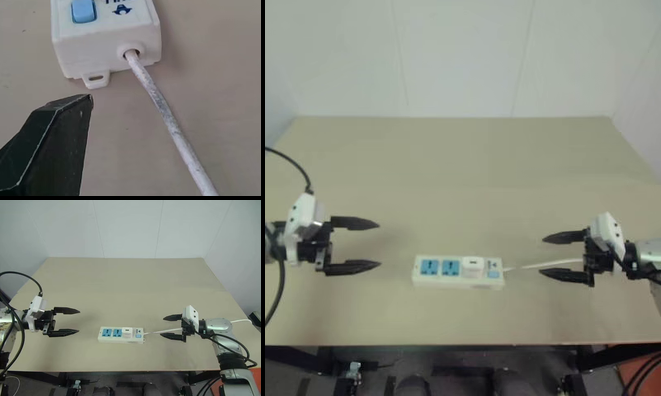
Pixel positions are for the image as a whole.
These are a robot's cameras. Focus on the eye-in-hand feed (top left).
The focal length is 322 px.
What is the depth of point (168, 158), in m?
0.166
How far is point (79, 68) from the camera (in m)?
0.181
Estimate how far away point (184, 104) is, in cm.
19.1
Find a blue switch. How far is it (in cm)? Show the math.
Pixel: (82, 11)
Edges: (70, 11), (95, 8)
Apparent size = sqrt((95 - 70)**2 + (11 - 8)**2) = 25 px
Physical size ~ 1.3 cm
Depth = focal length * physical size / apparent size = 322 * 1.3 / 25 = 16.7 cm
